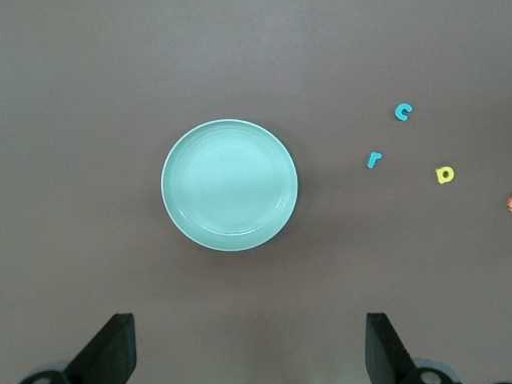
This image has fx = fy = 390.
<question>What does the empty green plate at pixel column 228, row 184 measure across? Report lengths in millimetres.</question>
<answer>198 millimetres</answer>
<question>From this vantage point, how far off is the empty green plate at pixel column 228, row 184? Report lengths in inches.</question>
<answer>23.2 inches</answer>
